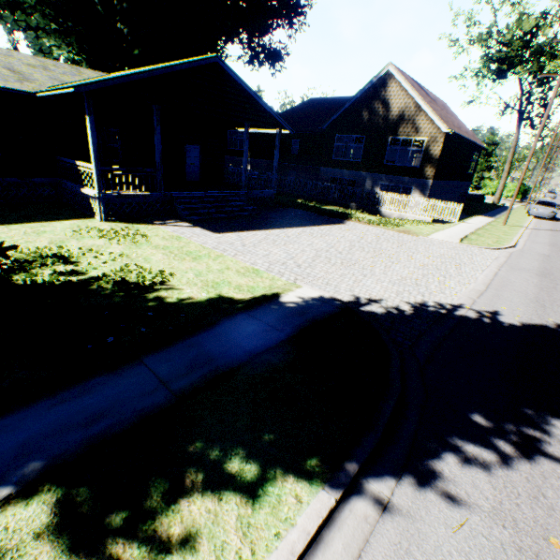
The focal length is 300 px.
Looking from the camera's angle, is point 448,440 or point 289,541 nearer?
point 289,541

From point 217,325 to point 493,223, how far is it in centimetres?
2360

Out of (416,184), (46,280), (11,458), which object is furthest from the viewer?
(416,184)

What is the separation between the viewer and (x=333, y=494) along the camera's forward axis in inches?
115

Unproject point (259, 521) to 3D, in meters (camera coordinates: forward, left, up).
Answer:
(2.64, 0.18, -2.12)

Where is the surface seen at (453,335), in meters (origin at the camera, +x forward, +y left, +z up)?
(6.22, -3.57, -1.14)

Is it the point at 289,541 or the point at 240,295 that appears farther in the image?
the point at 240,295

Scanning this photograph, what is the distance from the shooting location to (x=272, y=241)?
460 inches

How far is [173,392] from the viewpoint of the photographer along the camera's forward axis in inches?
154

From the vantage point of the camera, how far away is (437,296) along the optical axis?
8.05 m

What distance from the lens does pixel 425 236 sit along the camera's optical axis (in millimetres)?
15078

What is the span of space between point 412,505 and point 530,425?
2.39 metres

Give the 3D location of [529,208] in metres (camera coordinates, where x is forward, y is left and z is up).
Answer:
(29.18, -24.03, 6.93)

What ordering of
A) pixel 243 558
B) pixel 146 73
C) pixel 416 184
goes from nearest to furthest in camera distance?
pixel 243 558
pixel 146 73
pixel 416 184

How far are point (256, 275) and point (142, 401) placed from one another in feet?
16.1

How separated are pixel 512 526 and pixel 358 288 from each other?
5424mm

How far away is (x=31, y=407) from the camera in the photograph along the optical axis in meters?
3.47

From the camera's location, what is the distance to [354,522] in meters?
2.83

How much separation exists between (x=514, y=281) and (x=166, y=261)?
1109 cm

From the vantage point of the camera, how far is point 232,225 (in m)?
13.5

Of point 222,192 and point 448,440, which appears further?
point 222,192

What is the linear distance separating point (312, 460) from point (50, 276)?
699 cm

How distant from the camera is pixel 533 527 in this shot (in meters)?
2.95
